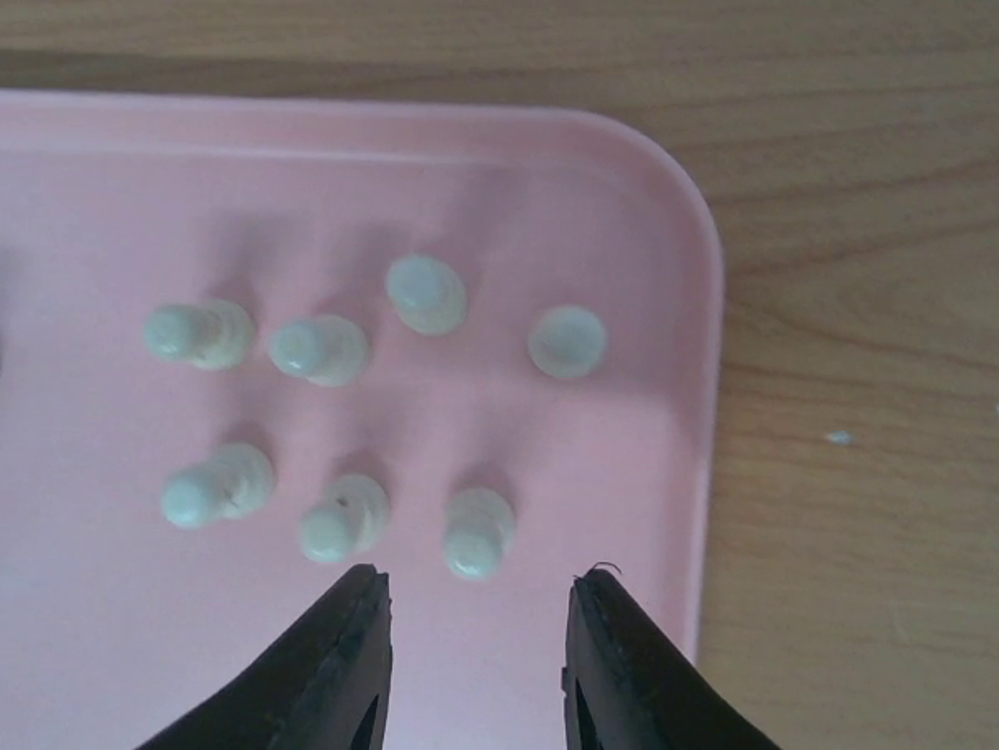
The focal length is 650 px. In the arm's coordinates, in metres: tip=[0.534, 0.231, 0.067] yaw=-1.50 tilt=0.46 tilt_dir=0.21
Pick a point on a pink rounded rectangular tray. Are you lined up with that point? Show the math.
Pink rounded rectangular tray: pixel (101, 208)
Spot straight below the gripper: (493, 562)
Gap right in the picture ~ -0.092 m
Gap up in the picture ~ 0.073 m
Picture right, in the arm's axes = (cos(yaw), sin(yaw)) = (cos(-1.50), sin(-1.50)) = (0.071, -0.997)
Picture up, in the arm's axes = (-sin(yaw), cos(yaw)) = (0.997, 0.071)
Move = gap right * picture right + gap up * picture up = -0.092 * (0.071, -0.997) + 0.073 * (0.997, 0.071) = (0.066, 0.097) m
Target = tip + move = (0.534, 0.231) + (0.066, 0.097) = (0.600, 0.328) m
Length of the move = sqrt(0.066**2 + 0.097**2) = 0.117 m
Lined up (within 0.02 m)? 0.117 >= 0.02, so no
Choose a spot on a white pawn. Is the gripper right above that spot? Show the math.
White pawn: pixel (210, 335)
Spot straight below the gripper: (493, 562)
Gap right in the picture ~ -0.057 m
Gap up in the picture ~ 0.042 m
Picture right, in the arm's axes = (cos(yaw), sin(yaw)) = (cos(-1.50), sin(-1.50)) = (0.071, -0.997)
Picture up, in the arm's axes = (-sin(yaw), cos(yaw)) = (0.997, 0.071)
Move = gap right * picture right + gap up * picture up = -0.057 * (0.071, -0.997) + 0.042 * (0.997, 0.071) = (0.038, 0.060) m
Target = tip + move = (0.534, 0.231) + (0.038, 0.060) = (0.572, 0.291) m
Length of the move = sqrt(0.038**2 + 0.060**2) = 0.071 m
Lined up (within 0.02 m)? 0.071 >= 0.02, so no
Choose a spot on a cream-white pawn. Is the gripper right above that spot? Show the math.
Cream-white pawn: pixel (342, 526)
Spot straight below the gripper: (493, 562)
Gap right in the picture ~ -0.028 m
Gap up in the picture ~ 0.006 m
Picture right, in the arm's axes = (cos(yaw), sin(yaw)) = (cos(-1.50), sin(-1.50)) = (0.071, -0.997)
Picture up, in the arm's axes = (-sin(yaw), cos(yaw)) = (0.997, 0.071)
Move = gap right * picture right + gap up * picture up = -0.028 * (0.071, -0.997) + 0.006 * (0.997, 0.071) = (0.004, 0.028) m
Target = tip + move = (0.534, 0.231) + (0.004, 0.028) = (0.538, 0.259) m
Length of the move = sqrt(0.004**2 + 0.028**2) = 0.028 m
Lined up (within 0.02 m)? 0.028 >= 0.02, so no
